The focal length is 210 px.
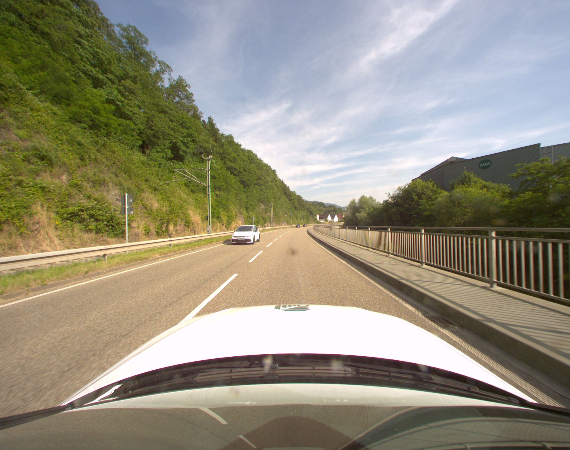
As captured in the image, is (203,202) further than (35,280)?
Yes

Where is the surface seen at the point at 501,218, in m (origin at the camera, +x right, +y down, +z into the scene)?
(25.67, -0.66, 25.71)

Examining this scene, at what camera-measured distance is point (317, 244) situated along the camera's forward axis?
16.6m

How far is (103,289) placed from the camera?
5.15 meters

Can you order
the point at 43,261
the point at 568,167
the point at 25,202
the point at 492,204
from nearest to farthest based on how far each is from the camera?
the point at 43,261 → the point at 25,202 → the point at 568,167 → the point at 492,204

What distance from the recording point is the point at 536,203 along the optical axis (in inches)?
926

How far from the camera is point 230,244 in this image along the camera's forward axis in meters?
17.3

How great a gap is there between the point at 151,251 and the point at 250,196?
64.0 m

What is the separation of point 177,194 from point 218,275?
30.7m

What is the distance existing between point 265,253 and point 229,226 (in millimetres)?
38487

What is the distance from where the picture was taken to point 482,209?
2856cm

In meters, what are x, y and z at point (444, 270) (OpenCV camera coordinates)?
(4.32, 1.28, 5.90)

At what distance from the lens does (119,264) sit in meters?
7.60

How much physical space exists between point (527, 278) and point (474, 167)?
5702 cm

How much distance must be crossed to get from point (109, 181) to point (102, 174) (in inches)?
30.5

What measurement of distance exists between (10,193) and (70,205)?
3.39m

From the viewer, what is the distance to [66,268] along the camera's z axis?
19.7 ft

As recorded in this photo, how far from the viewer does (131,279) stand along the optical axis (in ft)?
20.1

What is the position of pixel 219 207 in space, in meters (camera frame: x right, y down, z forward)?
(-14.54, -3.28, 44.52)

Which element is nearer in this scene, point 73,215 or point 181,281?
point 181,281

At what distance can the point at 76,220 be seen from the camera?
1590 centimetres

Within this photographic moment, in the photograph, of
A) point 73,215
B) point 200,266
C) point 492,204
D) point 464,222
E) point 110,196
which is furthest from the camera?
point 464,222

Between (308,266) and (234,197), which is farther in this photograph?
(234,197)
